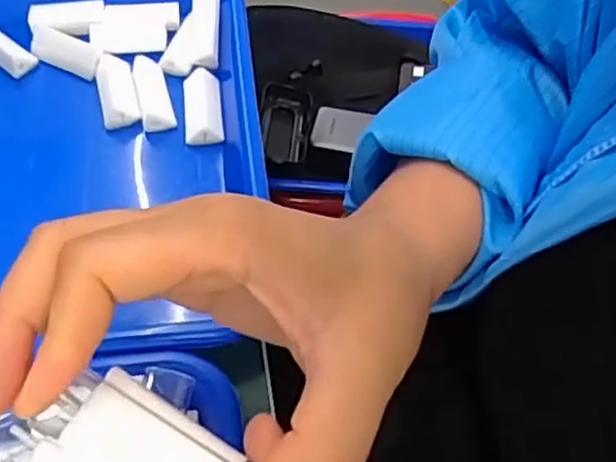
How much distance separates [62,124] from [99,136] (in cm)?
2.7

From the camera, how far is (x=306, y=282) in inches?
7.83

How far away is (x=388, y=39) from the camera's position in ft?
2.579

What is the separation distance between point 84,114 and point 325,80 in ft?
1.306

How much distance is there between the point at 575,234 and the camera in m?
0.232

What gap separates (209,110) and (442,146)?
0.162 meters

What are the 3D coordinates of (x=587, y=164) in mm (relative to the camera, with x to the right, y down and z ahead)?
(93, -22, 237)

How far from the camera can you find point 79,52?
403 millimetres

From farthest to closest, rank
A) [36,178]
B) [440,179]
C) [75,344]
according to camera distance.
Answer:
[36,178] → [440,179] → [75,344]

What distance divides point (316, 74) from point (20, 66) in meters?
0.398

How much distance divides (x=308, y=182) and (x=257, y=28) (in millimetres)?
197

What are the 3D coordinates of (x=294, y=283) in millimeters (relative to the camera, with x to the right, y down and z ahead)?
(-4, 14, 198)

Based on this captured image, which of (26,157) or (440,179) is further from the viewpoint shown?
(26,157)

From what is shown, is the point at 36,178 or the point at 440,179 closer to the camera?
the point at 440,179

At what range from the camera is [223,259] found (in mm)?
191

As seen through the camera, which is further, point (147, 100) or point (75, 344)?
point (147, 100)

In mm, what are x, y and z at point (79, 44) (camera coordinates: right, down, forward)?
(-135, -110, 401)

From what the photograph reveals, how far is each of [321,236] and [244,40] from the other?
0.214 metres

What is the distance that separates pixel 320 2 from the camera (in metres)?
2.406

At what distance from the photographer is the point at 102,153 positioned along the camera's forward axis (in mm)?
383

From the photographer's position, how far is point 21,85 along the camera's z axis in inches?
16.08

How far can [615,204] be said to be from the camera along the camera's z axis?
21.8 cm

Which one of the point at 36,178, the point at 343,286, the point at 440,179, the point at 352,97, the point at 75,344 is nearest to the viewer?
the point at 75,344
